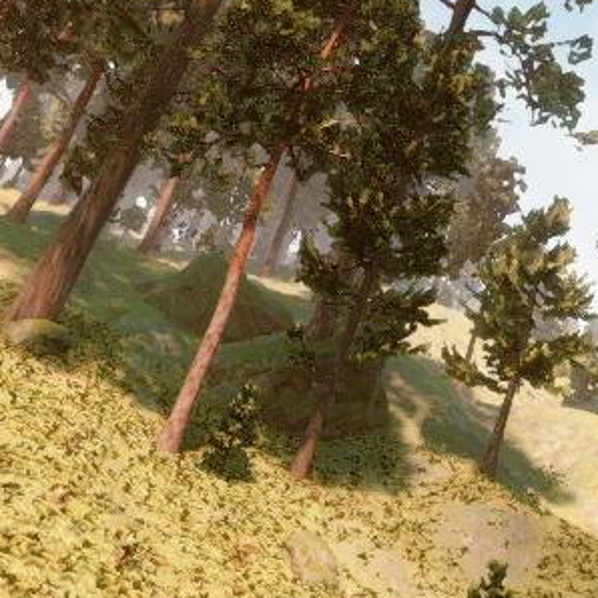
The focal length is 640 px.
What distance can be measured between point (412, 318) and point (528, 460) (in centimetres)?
2000

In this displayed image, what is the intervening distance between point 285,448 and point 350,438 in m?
4.56

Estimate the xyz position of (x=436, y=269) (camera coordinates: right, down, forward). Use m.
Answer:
(6.97, -1.55, 31.87)

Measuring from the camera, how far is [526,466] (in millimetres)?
43421

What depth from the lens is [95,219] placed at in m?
32.5

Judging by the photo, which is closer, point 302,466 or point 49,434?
point 49,434

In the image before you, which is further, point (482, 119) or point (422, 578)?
point (482, 119)

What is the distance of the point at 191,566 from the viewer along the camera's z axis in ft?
68.2

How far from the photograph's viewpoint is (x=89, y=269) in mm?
45221

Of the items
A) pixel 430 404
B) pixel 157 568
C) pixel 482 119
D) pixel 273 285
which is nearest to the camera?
pixel 157 568

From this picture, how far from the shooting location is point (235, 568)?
2171 centimetres

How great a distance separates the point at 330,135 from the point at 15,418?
54.4 feet

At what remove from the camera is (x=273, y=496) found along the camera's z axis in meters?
29.0

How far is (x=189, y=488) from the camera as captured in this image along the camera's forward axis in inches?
995

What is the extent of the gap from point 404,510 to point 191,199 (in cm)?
4598

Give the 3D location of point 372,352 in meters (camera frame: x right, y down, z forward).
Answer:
(3.53, 2.21, 30.35)

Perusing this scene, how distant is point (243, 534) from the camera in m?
21.9

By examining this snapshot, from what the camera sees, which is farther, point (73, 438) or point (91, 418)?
point (91, 418)

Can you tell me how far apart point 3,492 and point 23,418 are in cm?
496

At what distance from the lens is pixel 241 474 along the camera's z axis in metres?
29.6

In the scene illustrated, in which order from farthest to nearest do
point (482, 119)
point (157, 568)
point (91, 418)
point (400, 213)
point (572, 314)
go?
1. point (482, 119)
2. point (572, 314)
3. point (400, 213)
4. point (91, 418)
5. point (157, 568)

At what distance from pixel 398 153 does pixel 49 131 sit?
179ft

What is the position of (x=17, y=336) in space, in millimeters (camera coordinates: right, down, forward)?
(-11835, 1153, 30883)
